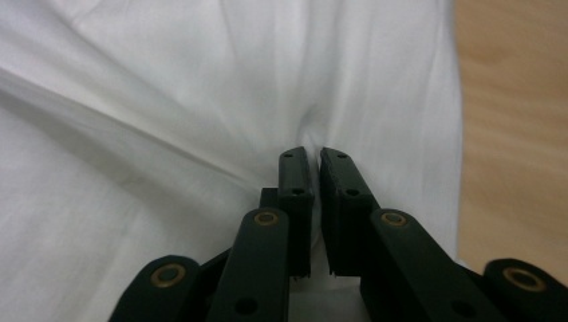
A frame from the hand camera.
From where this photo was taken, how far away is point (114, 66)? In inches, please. 4.5 in
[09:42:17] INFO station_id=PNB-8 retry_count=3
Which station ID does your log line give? The station ID in the log line is PNB-8.
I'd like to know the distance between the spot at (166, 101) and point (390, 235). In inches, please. 3.6 in
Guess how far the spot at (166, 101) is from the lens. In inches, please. 4.4 in
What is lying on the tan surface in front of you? A wrinkled white cloth
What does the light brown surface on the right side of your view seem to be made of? Wood or a wood-look material
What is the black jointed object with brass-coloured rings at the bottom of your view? It is my gripper, with its two fingers close together.
